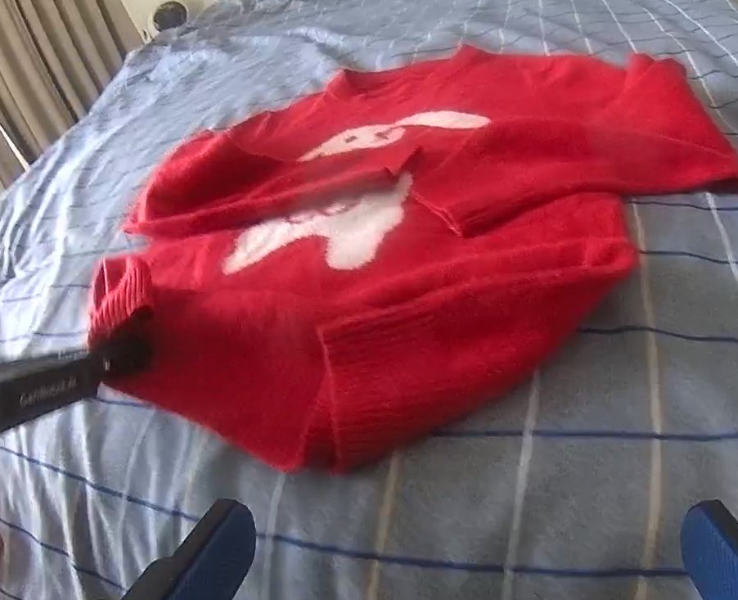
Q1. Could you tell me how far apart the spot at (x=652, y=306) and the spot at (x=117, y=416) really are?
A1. around 11.5 inches

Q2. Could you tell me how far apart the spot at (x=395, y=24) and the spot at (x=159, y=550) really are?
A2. around 30.3 inches

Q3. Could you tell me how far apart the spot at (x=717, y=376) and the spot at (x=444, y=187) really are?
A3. around 7.5 inches

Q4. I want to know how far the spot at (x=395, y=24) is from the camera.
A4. around 28.5 inches

